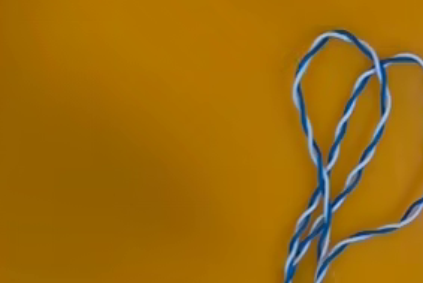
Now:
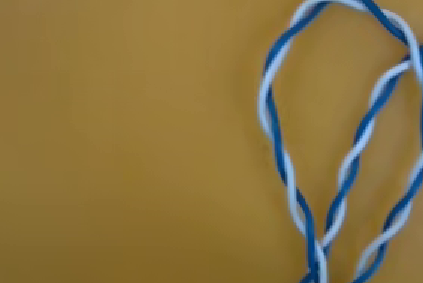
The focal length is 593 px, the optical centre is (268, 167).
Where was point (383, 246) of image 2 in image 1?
[360, 171]
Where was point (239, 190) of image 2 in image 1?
[280, 140]
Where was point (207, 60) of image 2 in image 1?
[264, 68]
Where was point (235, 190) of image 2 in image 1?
[278, 139]
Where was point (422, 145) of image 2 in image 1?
[381, 114]
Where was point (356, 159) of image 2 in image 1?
[345, 123]
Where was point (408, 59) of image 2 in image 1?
[374, 67]
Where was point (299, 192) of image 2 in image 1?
[314, 140]
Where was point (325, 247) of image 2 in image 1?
[328, 171]
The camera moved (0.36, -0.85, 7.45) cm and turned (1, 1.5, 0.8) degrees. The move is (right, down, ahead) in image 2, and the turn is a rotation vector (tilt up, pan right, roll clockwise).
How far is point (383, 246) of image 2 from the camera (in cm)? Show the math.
Match in image 1: (360, 171)
Lens distortion: small
Without the rotation = (360, 171) rotated by (-1, -1.5, -0.8) degrees = (344, 180)
Disparity in y = 180 - 246 = -66 px
Pixels from centre = 180 - 167 = 13 px
Depth = (focal length × move down - pixels from centre × move ahead) / disparity = (593 × (-0.85) - 13 × 7.45) / (-66) = (-504.05 - 96.85) / (-66) = -600.9 / (-66) = 9.1 cm
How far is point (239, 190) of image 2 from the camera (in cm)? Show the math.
Match in image 1: (280, 140)
Lens distortion: small
Without the rotation = (280, 140) rotated by (-1, -1.5, -0.8) degrees = (264, 150)
Disparity in y = 150 - 190 = -40 px
Pixels from centre = 150 - 167 = -17 px
Depth = (focal length × move down - pixels from centre × move ahead) / disparity = (593 × (-0.85) - (-17) × 7.45) / (-40) = (-504.05 - (-126.65)) / (-40) = -377.4 / (-40) = 9.4 cm
